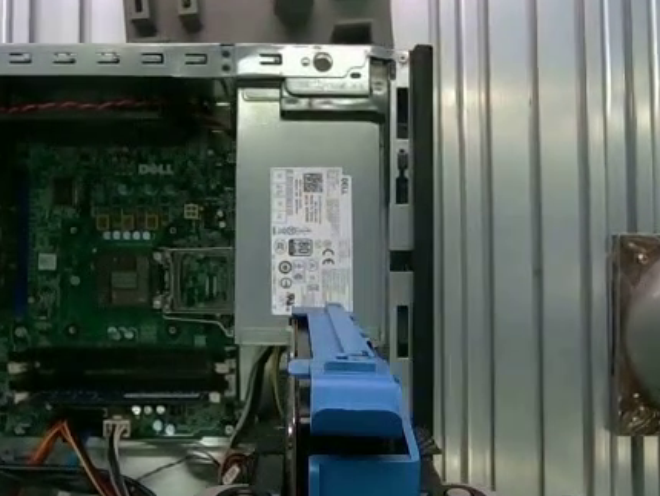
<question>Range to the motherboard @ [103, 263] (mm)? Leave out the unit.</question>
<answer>450</answer>
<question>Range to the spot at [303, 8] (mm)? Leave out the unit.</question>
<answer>461</answer>
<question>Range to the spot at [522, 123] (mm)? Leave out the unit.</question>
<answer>493</answer>
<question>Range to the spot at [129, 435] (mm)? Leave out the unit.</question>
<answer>448</answer>
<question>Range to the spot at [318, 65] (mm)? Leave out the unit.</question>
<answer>308</answer>
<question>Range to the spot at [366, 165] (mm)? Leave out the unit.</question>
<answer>322</answer>
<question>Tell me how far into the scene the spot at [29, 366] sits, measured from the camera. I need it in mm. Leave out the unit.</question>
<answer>435</answer>
